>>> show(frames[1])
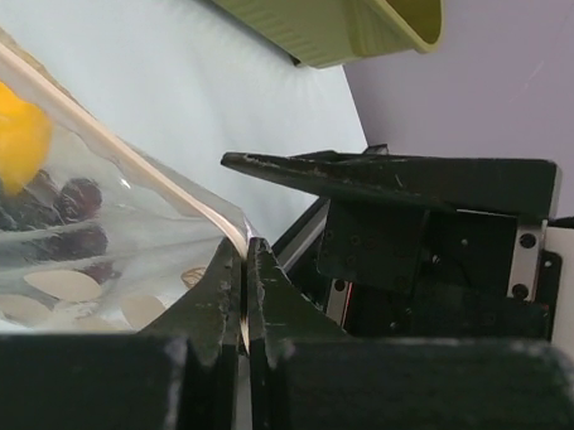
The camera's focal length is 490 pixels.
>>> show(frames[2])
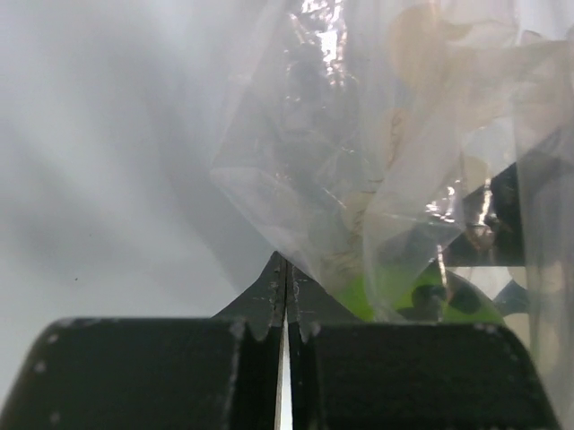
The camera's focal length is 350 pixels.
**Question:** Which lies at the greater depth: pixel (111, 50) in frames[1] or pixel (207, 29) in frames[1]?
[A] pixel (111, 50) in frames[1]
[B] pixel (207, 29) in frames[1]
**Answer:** B

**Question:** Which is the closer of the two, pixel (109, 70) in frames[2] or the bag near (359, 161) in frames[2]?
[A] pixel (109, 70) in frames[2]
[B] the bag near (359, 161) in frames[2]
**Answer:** A

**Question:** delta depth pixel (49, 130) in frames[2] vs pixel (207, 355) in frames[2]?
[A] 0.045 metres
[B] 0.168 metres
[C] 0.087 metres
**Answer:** C

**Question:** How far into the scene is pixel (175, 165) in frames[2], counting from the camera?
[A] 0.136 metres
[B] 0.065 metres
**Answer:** A

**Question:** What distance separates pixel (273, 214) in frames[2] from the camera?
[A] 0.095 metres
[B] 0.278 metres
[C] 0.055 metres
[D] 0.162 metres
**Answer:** D

